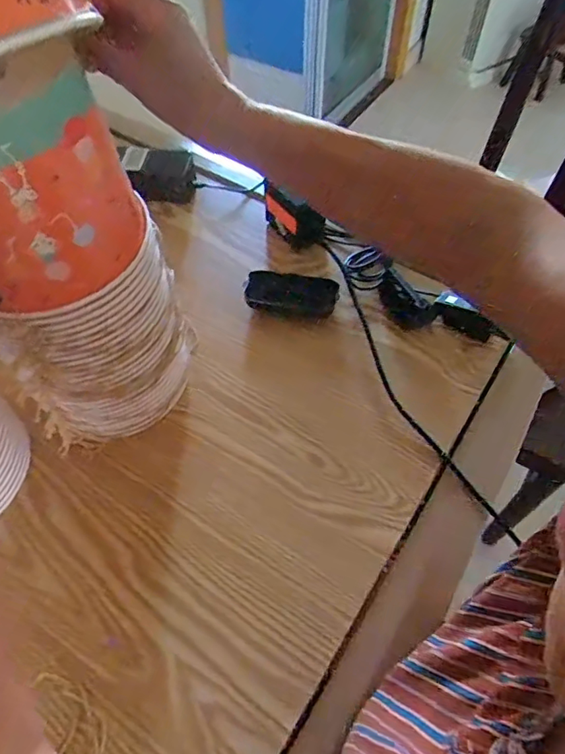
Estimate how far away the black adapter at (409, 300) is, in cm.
60.3
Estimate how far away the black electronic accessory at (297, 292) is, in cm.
62.6
